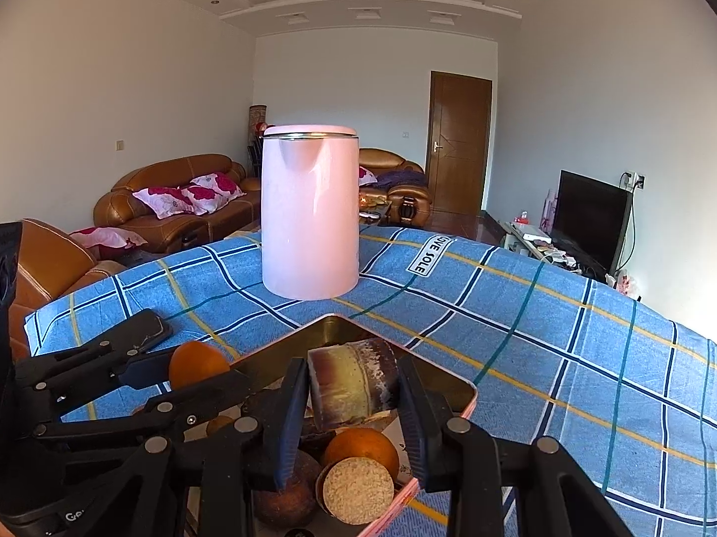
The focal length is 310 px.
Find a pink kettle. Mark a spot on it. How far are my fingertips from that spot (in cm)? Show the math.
Where the fingertips would meet: at (351, 371), depth ≈ 12.9 cm
Pink kettle: at (310, 164), depth ≈ 31.7 cm
Ahead = object depth - fingertip depth = 31.7 - 12.9 = 18.8 cm
Right of the fingertips ≈ -4.3 cm
Down from the fingertips ≈ -17.3 cm
Total distance = √(ahead² + right² + down²) = √(18.8² + (-4.3)² + (-17.3)²) = 25.9 cm
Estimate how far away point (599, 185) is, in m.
1.168
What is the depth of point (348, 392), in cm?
10.1
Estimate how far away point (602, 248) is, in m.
1.179
